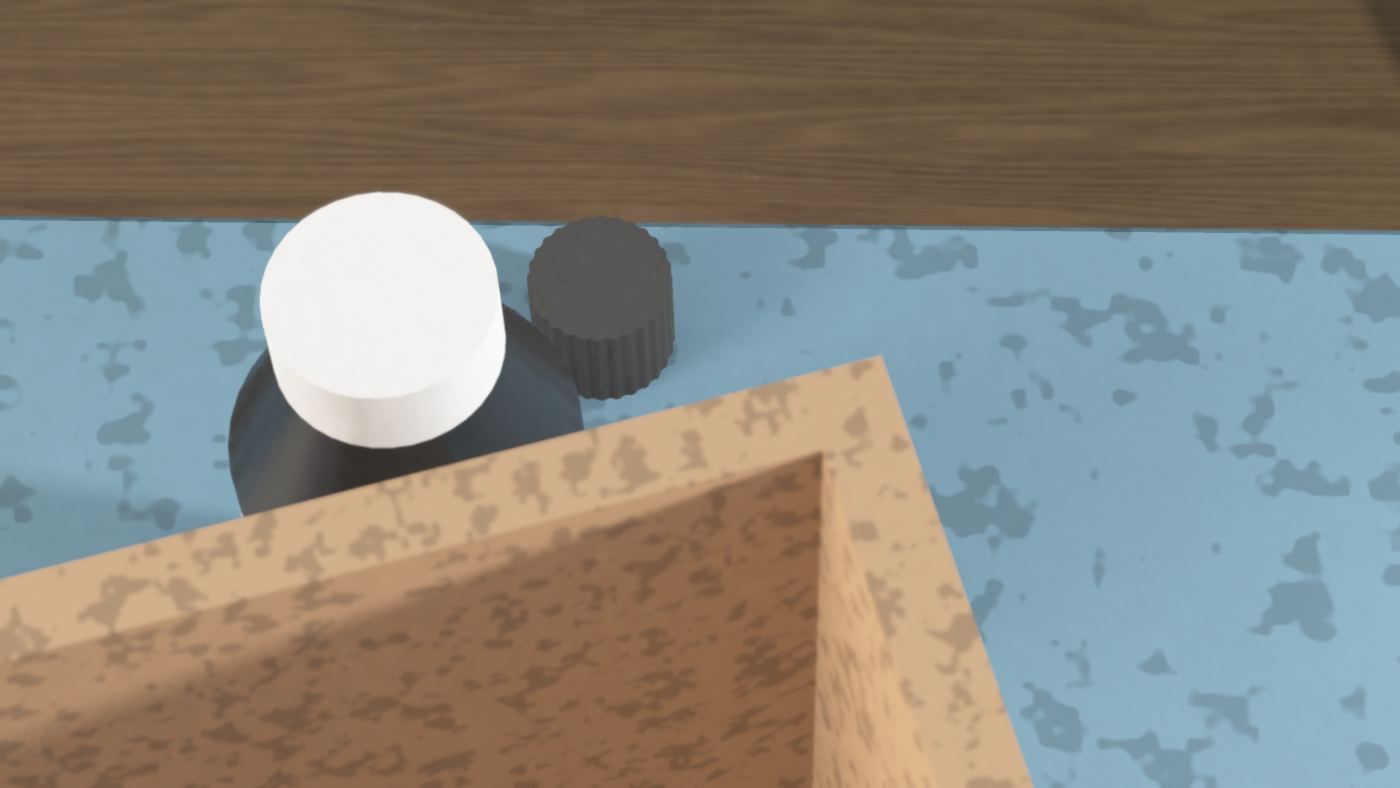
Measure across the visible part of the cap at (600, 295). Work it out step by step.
Real size ~ 3.0 cm
Edge pixels: (594, 218), (610, 397)
Apparent size = sqrt((610 - 594)**2 + (397 - 218)**2) = 180 px
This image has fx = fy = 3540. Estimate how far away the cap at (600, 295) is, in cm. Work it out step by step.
Depth = focal length * real size / apparent size = 3540 * 3.0 / 180 = 59.0 cm
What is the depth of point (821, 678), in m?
0.364
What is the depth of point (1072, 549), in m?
0.566
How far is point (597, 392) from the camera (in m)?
0.579
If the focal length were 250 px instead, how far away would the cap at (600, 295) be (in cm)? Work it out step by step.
Depth = focal length * real size / apparent size = 250 * 3.0 / 180 = 4.2 cm
